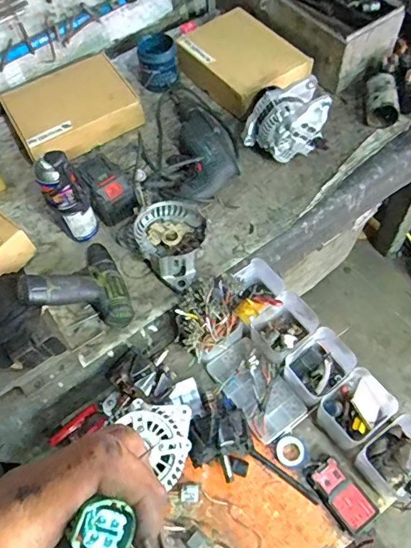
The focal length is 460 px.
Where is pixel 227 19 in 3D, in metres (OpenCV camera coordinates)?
(0.056, -0.657, 1.182)

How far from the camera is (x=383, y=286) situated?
150.5 cm

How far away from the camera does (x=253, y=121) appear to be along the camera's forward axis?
38.97 inches

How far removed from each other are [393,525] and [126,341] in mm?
865

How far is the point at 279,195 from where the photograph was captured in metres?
0.986

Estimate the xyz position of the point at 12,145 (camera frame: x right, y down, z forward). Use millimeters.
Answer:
(-461, -307, 1105)

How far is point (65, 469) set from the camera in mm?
185

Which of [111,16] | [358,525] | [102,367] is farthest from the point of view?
[111,16]

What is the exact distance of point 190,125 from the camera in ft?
3.364

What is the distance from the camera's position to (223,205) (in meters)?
0.975

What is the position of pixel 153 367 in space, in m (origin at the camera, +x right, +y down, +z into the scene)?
(-0.089, 0.159, 0.794)

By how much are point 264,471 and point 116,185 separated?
583 millimetres

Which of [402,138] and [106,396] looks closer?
[106,396]

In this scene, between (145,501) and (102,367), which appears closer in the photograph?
(145,501)

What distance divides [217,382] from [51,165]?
1.552 feet

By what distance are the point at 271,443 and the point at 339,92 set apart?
32.74 inches

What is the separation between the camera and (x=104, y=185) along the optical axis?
885 mm

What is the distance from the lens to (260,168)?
3.331 feet

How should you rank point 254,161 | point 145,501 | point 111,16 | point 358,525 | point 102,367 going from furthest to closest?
point 111,16, point 254,161, point 102,367, point 358,525, point 145,501

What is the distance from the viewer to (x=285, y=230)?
0.940 meters

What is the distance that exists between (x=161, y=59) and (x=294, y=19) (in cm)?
32.4

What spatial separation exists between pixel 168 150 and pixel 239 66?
301 mm

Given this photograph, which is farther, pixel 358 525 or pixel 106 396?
pixel 106 396
